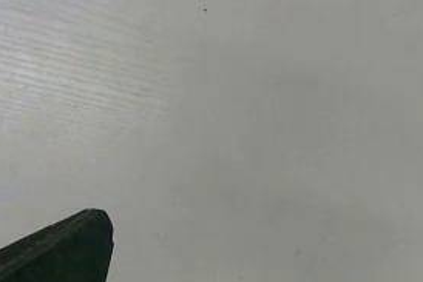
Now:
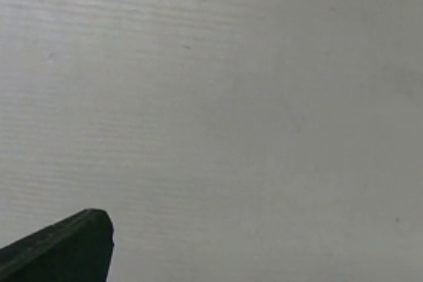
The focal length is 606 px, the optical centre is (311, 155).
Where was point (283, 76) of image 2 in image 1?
[212, 126]
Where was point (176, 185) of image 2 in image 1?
[115, 205]
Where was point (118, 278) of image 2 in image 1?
out of view
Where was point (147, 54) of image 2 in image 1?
[104, 97]
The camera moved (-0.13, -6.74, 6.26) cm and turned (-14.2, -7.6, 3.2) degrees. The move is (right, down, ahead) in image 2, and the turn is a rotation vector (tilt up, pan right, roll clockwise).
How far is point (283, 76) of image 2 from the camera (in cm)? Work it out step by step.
Match in image 1: (212, 126)
Lens distortion: small
Without the rotation = (212, 126) rotated by (14.2, 7.6, -3.2) degrees = (285, -25)
Parallax in y = -25 - 76 = -101 px
Pixels from centre = -25 - 155 = -180 px
Depth = (focal length * move down - pixels from centre * move ahead) / parallax = (606 * (-6.74) - (-180) * 6.26) / (-101) = (-4084.44 - (-1126.8)) / (-101) = -2957.64 / (-101) = 29.3 cm
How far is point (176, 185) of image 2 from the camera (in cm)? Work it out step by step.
Match in image 1: (115, 205)
Lens distortion: small
Without the rotation = (115, 205) rotated by (14.2, 7.6, -3.2) degrees = (199, 63)
Parallax in y = 63 - 185 = -122 px
Pixels from centre = 63 - 155 = -92 px
Depth = (focal length * move down - pixels from centre * move ahead) / parallax = (606 * (-6.74) - (-92) * 6.26) / (-122) = (-4084.44 - (-575.92)) / (-122) = -3508.52 / (-122) = 28.8 cm
